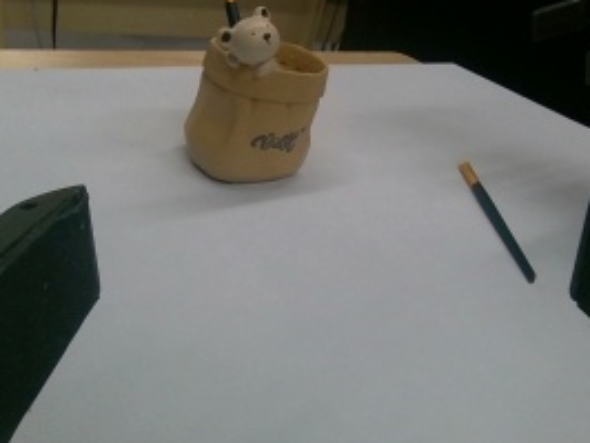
1. Is the pot's width under 6 inches? Return a boolean.
true
